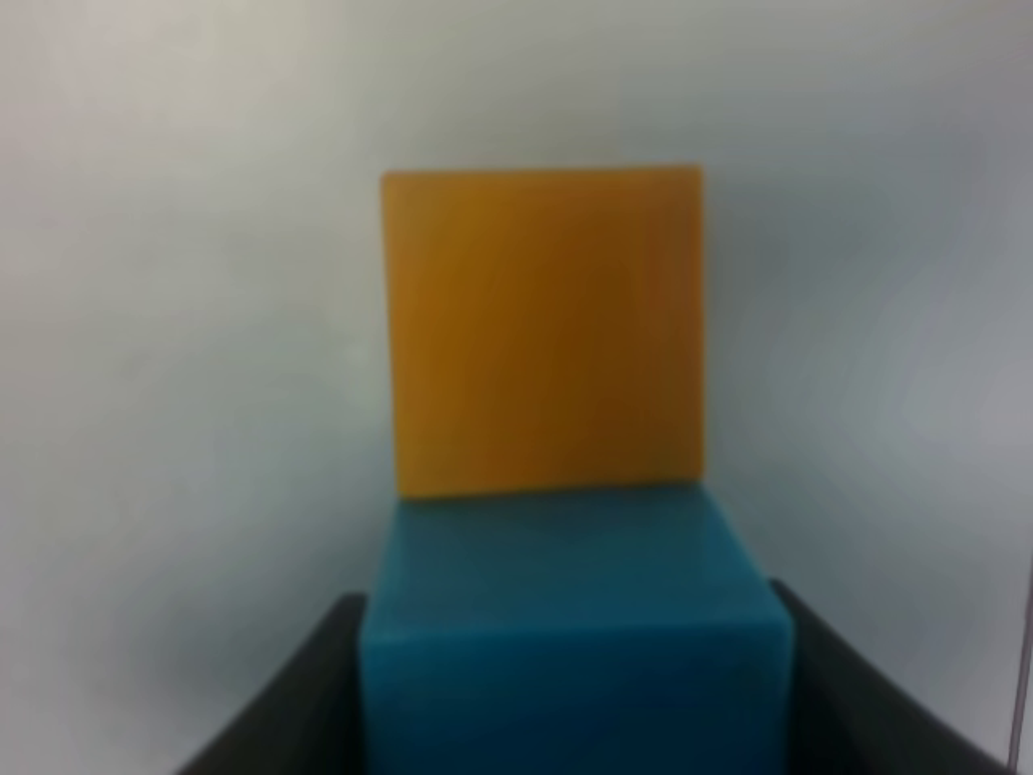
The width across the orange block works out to 4.3 centimeters.
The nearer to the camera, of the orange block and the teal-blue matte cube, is the teal-blue matte cube.
